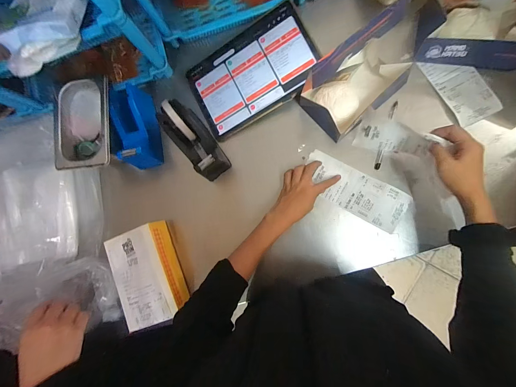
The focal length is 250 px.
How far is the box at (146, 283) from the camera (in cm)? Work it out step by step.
Endpoints: (134, 228), (163, 322)
Actual span ≈ 18.8 cm
Span in the image = √((163 - 134)² + (322 - 228)²) = 98 px
Depth = focal length × actual span / span in the image = 250 × 18.8 / 98 = 48.0 cm
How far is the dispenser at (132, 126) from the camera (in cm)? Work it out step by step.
Endpoints: (130, 84), (140, 169)
Actual span ≈ 17.7 cm
Span in the image = √((140 - 130)² + (169 - 84)²) = 86 px
Depth = focal length × actual span / span in the image = 250 × 17.7 / 86 = 51.5 cm
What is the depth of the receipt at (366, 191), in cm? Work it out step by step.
Endpoints: (306, 161), (406, 211)
Actual span ≈ 21.2 cm
Span in the image = √((406 - 306)² + (211 - 161)²) = 112 px
Depth = focal length × actual span / span in the image = 250 × 21.2 / 112 = 47.3 cm
